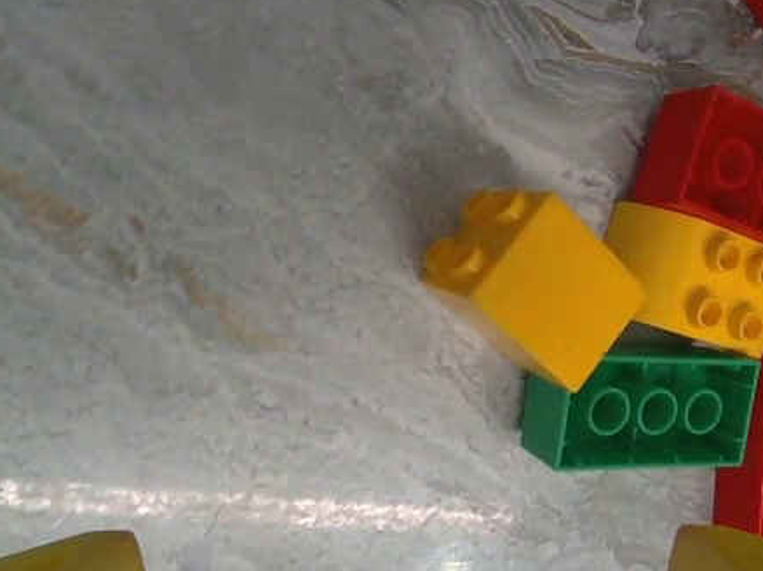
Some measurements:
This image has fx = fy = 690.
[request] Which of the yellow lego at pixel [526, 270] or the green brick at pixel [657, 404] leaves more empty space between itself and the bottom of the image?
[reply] the yellow lego
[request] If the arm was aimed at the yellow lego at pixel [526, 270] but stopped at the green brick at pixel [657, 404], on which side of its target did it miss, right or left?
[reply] right
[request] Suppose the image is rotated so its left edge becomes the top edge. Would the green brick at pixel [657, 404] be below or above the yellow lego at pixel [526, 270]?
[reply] below
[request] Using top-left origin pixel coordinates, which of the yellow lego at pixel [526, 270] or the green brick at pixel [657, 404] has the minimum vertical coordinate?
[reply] the yellow lego
